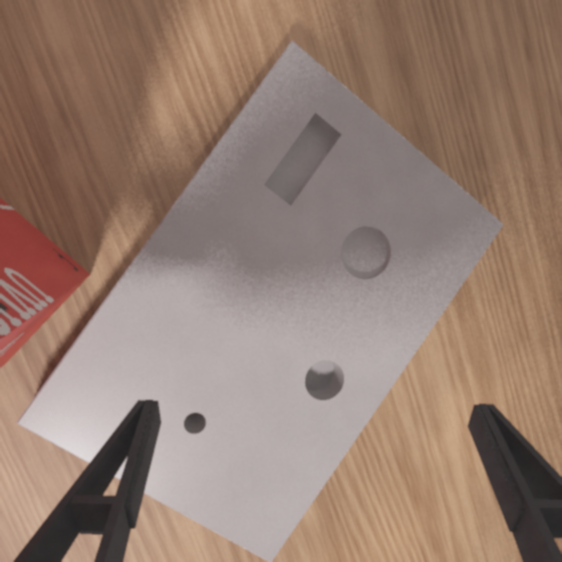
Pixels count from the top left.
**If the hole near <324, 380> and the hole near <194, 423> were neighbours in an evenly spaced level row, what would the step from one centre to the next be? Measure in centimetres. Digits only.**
5

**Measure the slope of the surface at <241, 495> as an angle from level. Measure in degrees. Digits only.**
0

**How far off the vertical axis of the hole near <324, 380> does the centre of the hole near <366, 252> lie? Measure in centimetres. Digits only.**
5

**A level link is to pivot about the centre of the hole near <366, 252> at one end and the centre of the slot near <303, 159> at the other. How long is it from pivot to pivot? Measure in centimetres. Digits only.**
4

